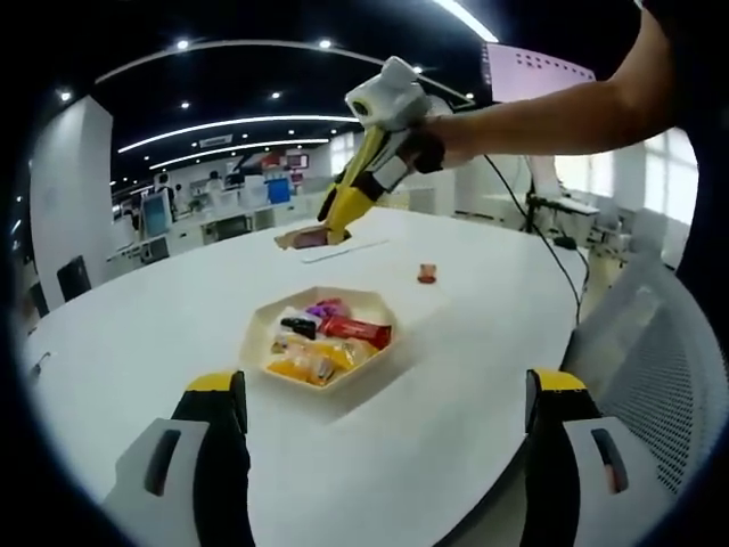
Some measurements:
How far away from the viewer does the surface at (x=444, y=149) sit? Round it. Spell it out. Twenty-four centimetres
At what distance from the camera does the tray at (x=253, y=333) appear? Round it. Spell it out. Twenty-nine centimetres
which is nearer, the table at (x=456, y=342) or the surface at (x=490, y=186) The table at (x=456, y=342)
